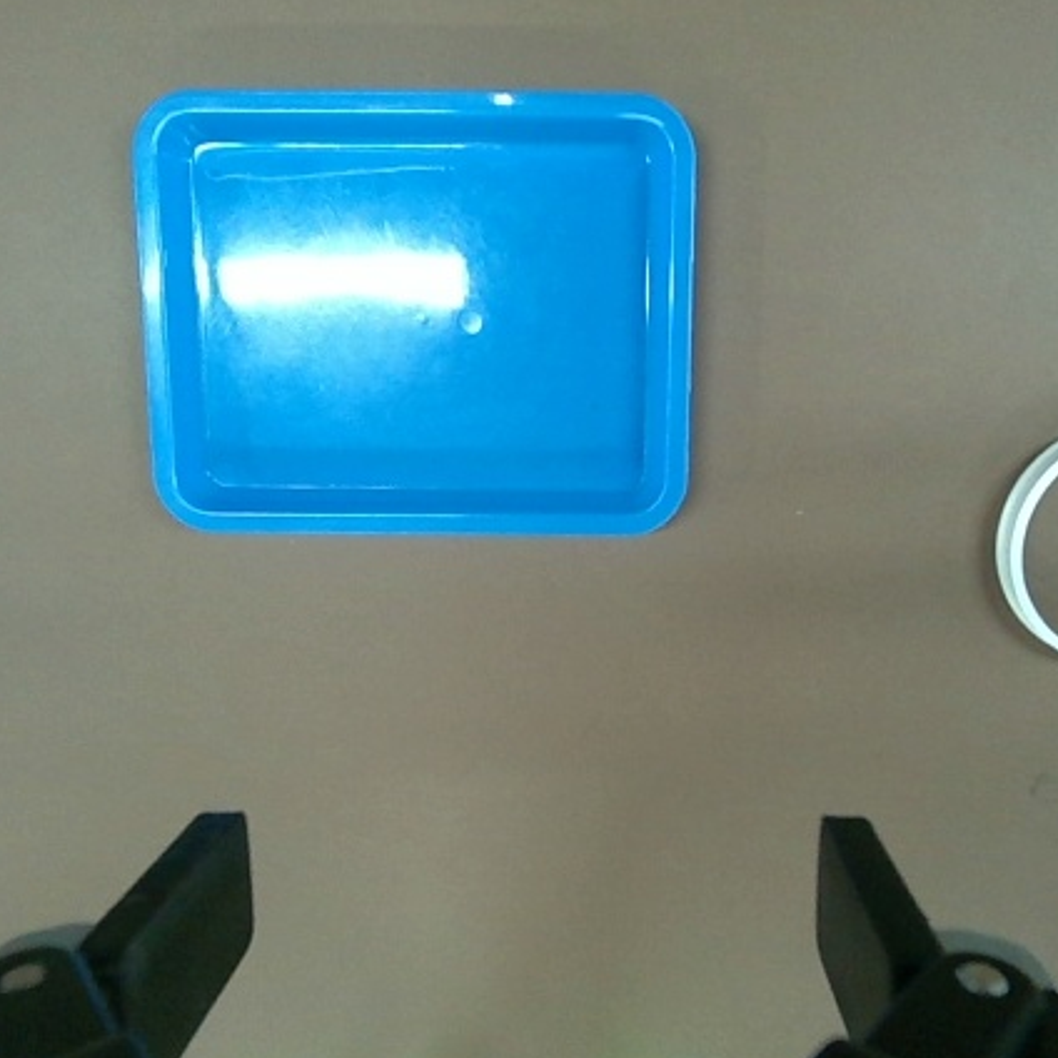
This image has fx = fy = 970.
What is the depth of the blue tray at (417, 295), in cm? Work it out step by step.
Physical span ≈ 33.3 cm
Edge pixels: (142, 310), (688, 314)
Span in the image = sqrt((688 - 142)^2 + (314 - 310)^2) = 546 px
Depth = focal length * physical span / span in the image = 970 * 33.3 / 546 = 59.2 cm
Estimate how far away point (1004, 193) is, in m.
0.60
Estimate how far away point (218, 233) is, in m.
0.60
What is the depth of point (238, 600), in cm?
64.1
